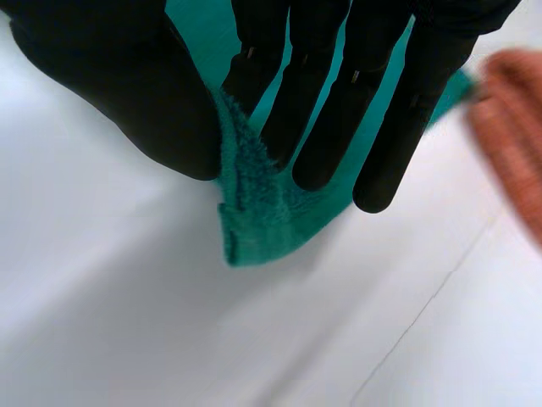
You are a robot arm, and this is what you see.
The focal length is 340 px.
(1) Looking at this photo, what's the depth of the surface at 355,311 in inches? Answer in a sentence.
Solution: The z-distance from the camera to the surface at 355,311 is 8.8 inches.
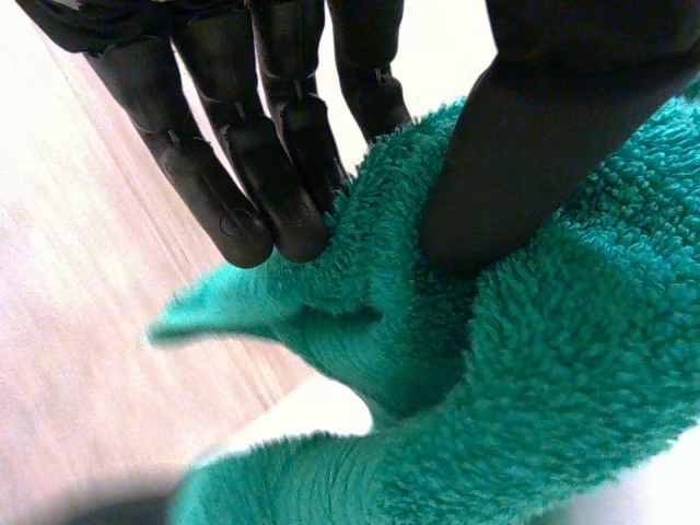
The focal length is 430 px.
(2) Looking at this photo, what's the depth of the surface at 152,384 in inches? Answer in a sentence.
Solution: The z-distance from the camera to the surface at 152,384 is 22.0 inches.
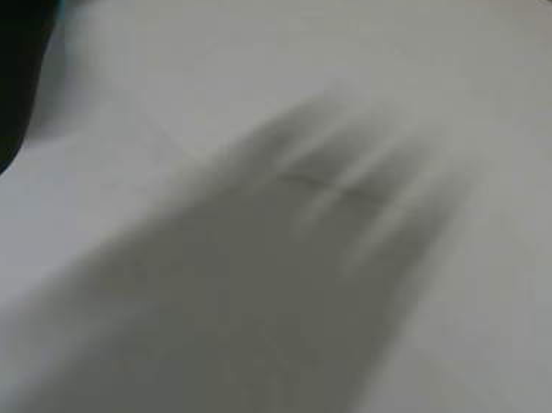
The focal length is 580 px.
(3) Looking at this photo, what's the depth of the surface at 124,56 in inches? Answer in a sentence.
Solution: The z-distance from the camera to the surface at 124,56 is 10.0 inches.
